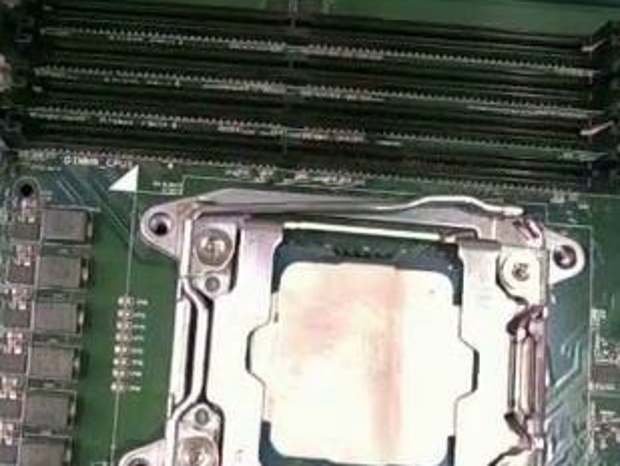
The camera is separated from the green motherboard at (392, 179) by 0.194m.
The distance between the lens and the metal socket at (362, 368) is 0.179m.
Of the spot at (209, 398) and the spot at (528, 19), the lower depth value goes to the spot at (209, 398).
